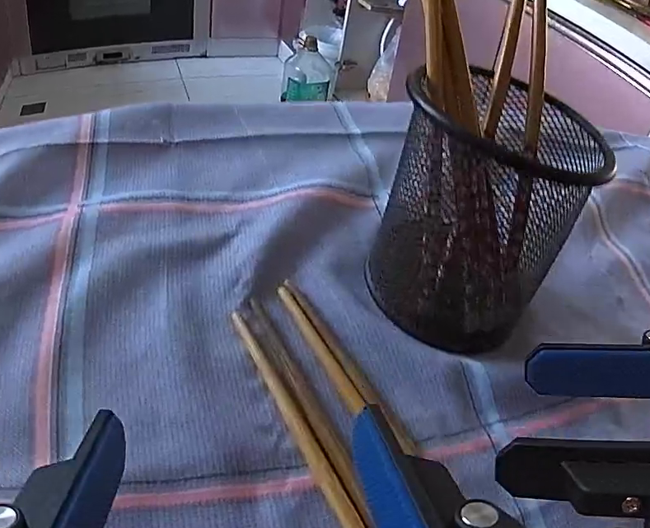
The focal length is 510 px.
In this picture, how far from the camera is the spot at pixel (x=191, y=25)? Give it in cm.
207.7
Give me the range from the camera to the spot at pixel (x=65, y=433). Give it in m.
0.151
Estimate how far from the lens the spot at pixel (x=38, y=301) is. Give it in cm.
18.7
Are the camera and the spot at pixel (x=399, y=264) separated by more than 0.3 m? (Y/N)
N.
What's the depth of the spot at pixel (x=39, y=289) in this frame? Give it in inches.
7.5
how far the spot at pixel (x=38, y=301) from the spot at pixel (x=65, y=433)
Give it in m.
0.064
